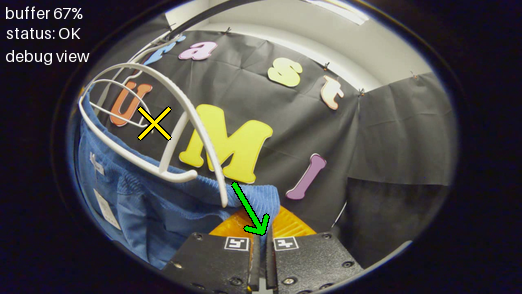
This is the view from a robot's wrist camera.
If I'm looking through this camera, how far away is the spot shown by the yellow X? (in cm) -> 41.4 cm
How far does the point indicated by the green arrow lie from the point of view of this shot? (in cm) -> 7.7 cm
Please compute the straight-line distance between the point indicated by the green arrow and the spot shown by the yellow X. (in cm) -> 60.5 cm
